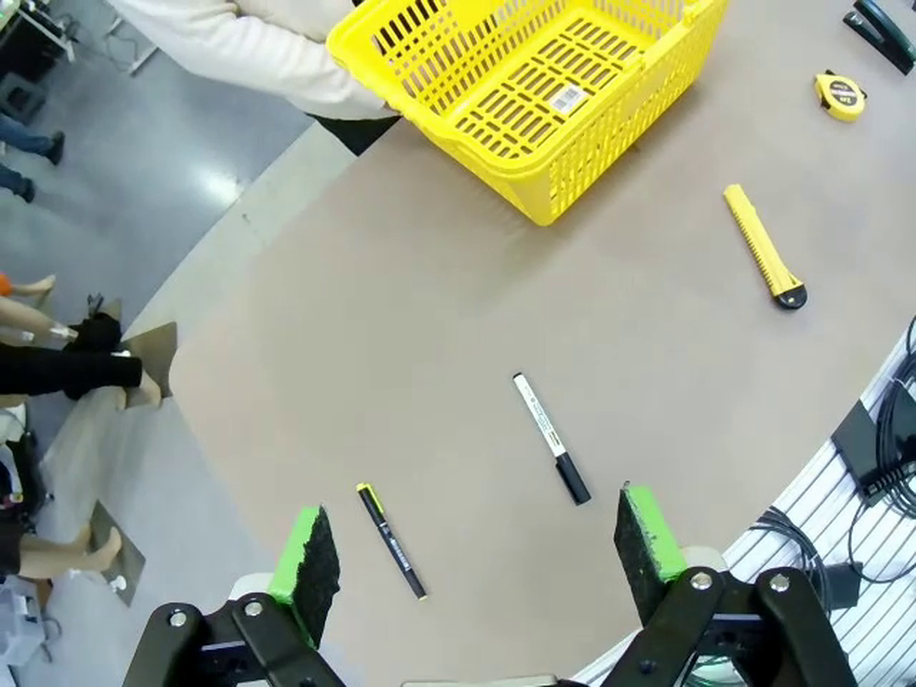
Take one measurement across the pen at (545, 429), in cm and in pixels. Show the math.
True span ≈ 13.7 cm
Edges: (517, 374), (584, 502)
Span in pixels = √((584 - 517)² + (502 - 374)²) = 144 px
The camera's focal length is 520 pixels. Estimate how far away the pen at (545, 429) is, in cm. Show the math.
Depth = focal length · true span / span in pixels = 520 · 13.7 / 144 = 49.5 cm
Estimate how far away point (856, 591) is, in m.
0.454
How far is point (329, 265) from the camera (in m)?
0.580
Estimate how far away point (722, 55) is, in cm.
50.1
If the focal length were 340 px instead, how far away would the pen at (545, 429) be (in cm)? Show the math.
Depth = focal length · true span / span in pixels = 340 · 13.7 / 144 = 32.3 cm
